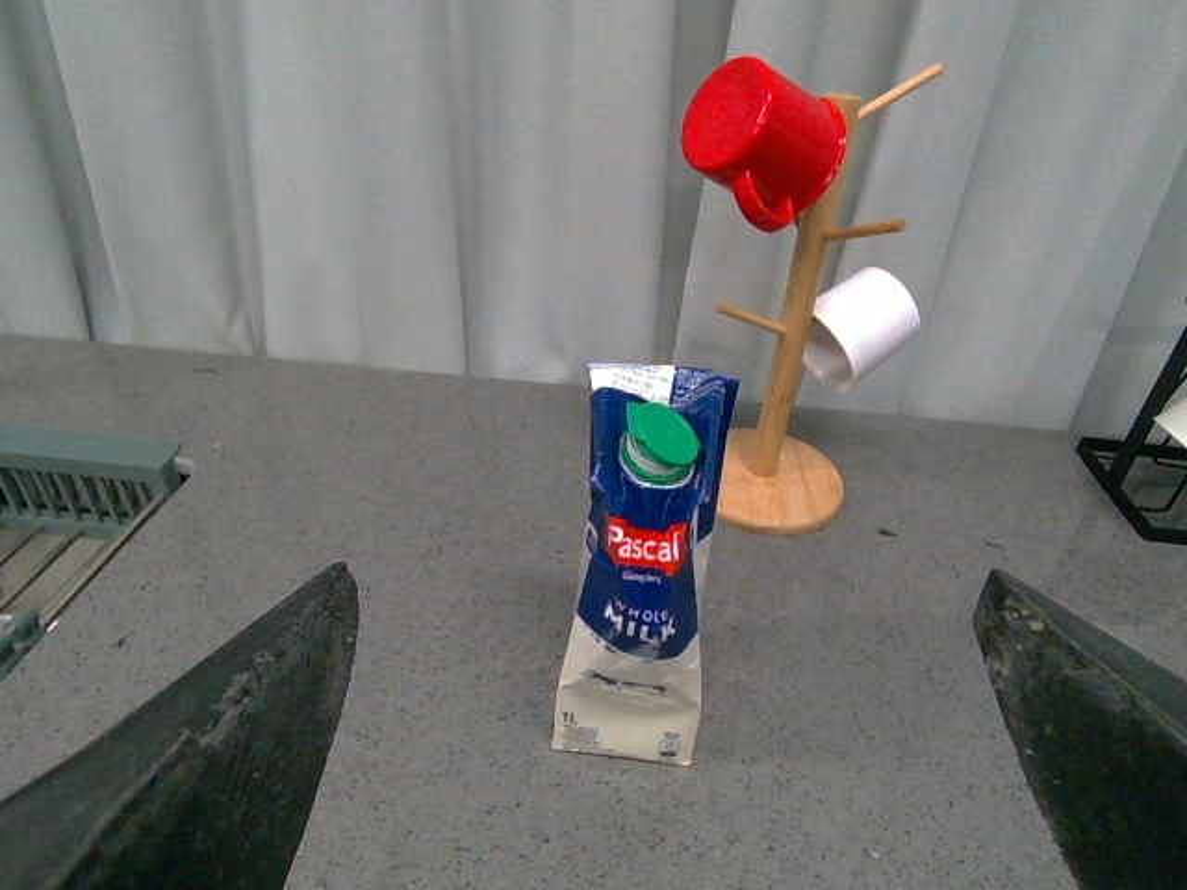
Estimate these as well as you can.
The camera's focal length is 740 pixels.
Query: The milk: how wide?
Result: 0.053 m
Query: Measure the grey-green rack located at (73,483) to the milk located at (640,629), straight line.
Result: 0.538 m
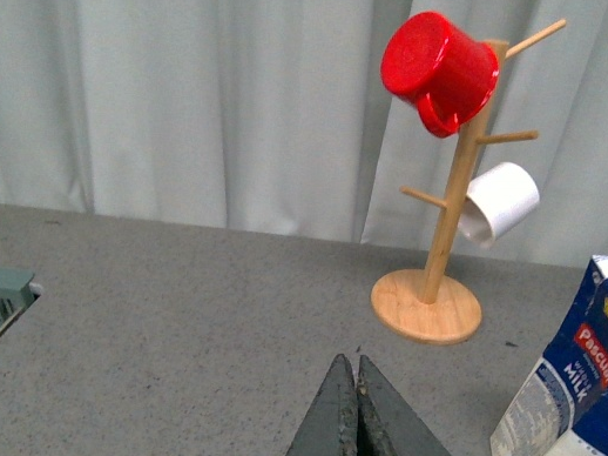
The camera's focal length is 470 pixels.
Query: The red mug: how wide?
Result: 0.094 m
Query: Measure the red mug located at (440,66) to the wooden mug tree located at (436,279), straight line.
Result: 0.248 m
